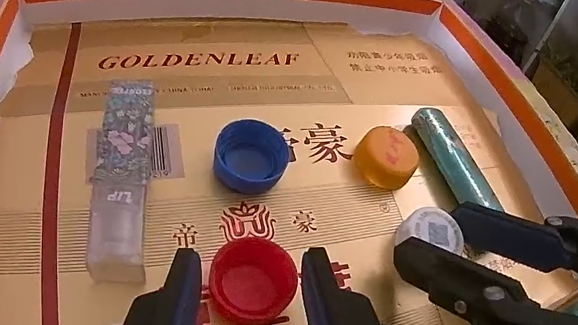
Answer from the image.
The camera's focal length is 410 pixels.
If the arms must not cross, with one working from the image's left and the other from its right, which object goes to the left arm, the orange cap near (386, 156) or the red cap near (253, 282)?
the red cap
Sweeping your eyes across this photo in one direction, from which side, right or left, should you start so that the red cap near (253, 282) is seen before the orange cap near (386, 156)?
left
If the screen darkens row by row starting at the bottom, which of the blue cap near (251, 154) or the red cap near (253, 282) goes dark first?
the red cap
